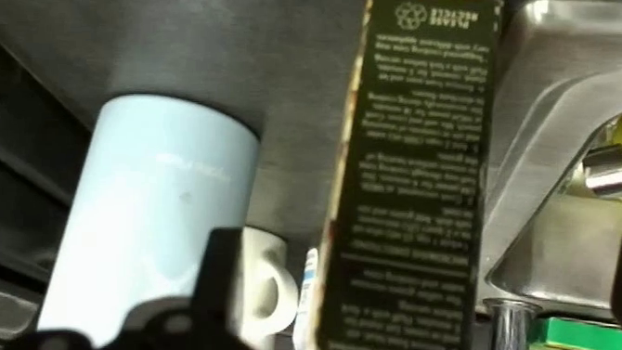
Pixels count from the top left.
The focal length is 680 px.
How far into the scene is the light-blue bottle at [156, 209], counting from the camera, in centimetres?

27.2

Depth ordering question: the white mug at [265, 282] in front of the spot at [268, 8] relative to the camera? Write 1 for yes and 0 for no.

0

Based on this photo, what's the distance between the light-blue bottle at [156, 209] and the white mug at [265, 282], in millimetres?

203

